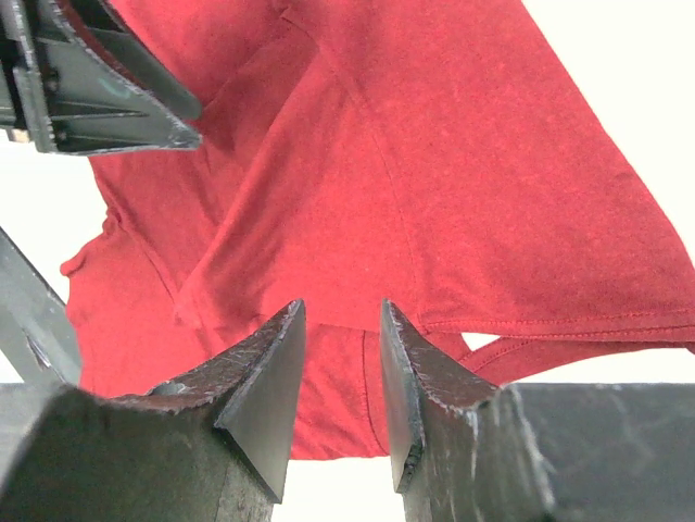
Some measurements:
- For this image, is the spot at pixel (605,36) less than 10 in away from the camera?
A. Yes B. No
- A
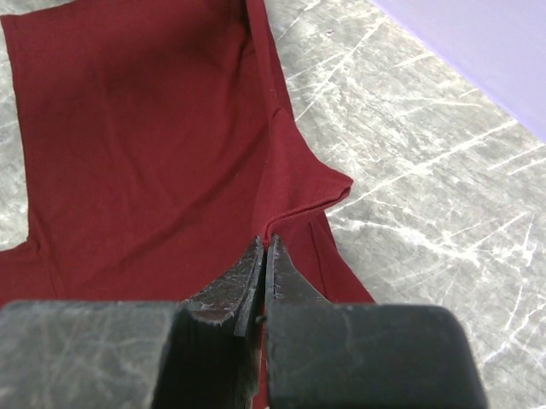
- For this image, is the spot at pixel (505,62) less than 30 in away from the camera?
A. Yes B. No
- A
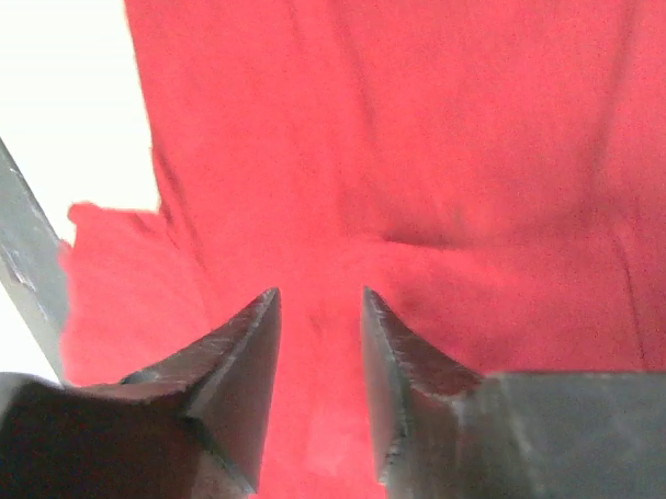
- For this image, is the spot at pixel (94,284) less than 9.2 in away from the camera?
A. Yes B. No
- B
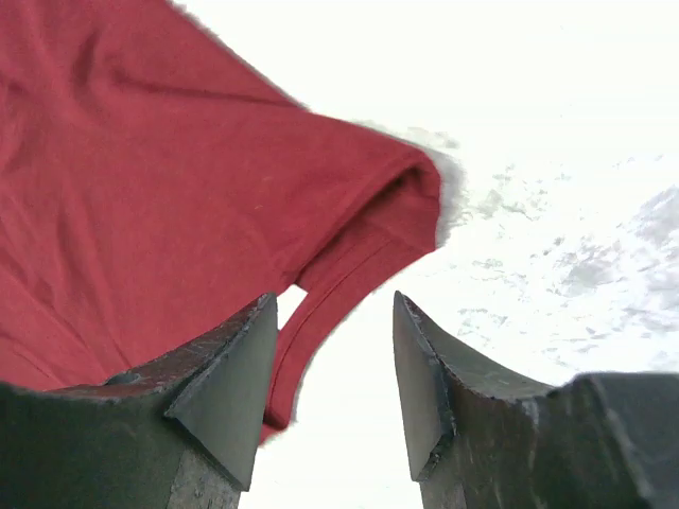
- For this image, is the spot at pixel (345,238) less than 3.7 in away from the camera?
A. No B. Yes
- A
